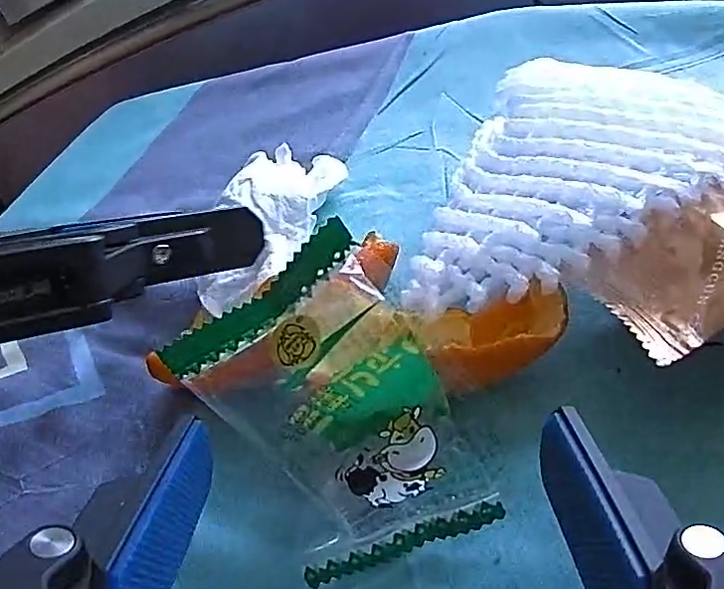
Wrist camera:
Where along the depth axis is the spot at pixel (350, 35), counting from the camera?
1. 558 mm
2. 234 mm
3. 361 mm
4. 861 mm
1
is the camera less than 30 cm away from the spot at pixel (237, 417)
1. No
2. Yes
2
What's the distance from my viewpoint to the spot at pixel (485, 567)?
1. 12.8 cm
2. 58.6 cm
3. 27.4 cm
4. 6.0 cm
1
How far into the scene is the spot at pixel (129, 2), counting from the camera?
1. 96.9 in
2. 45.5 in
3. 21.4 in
3
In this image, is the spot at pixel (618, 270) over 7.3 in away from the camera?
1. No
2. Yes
1
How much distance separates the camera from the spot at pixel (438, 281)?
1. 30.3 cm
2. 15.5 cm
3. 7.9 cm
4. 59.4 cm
2
